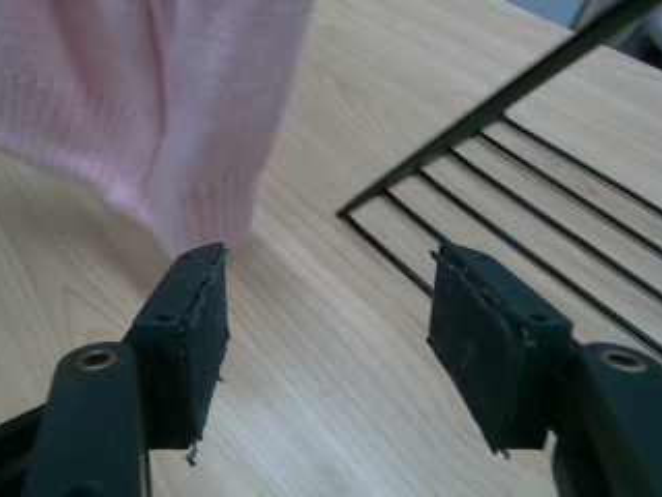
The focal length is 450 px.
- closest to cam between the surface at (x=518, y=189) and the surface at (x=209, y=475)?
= surface at (x=209, y=475)
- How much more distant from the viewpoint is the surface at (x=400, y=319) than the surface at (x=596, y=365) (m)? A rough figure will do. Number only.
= 0.16
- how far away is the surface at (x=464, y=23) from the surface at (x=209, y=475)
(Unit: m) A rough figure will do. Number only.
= 0.42
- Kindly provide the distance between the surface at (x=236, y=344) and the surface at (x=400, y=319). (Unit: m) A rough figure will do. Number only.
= 0.08
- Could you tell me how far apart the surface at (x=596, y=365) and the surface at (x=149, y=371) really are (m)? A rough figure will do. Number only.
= 0.07
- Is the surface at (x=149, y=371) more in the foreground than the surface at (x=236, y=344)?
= Yes
